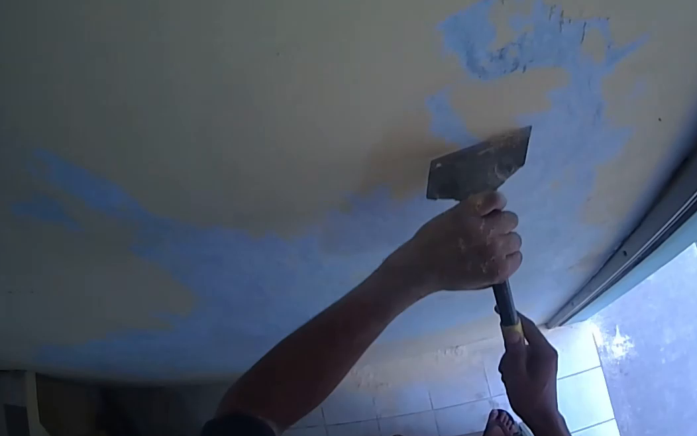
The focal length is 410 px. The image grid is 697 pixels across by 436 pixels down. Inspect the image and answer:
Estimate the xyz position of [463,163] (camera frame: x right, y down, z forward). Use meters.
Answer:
(0.104, -0.050, 0.360)

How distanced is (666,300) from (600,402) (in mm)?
780

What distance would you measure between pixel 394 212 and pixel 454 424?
75.44 inches

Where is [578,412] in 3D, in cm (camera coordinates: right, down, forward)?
(113.4, 102.7, 168.4)

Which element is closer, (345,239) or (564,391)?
(345,239)

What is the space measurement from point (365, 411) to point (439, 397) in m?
0.44

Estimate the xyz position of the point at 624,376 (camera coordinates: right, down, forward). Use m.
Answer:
(1.497, 0.919, 1.769)

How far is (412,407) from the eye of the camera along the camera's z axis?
205.1 centimetres

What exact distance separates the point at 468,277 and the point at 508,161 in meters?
0.11

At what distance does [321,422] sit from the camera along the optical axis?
215.0cm

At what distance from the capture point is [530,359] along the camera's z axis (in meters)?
0.40

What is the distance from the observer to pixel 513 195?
473mm

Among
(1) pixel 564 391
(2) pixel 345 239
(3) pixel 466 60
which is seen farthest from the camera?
(1) pixel 564 391

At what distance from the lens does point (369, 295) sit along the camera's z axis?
15.41 inches

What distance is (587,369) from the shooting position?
5.738 feet

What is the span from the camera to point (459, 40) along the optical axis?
0.24 meters

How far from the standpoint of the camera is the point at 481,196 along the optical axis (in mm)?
348

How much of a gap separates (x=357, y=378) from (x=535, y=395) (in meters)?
1.98

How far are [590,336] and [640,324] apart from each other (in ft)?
1.28

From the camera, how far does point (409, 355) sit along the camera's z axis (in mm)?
2159

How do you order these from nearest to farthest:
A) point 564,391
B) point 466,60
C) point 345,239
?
point 466,60 < point 345,239 < point 564,391

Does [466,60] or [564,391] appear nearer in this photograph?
[466,60]
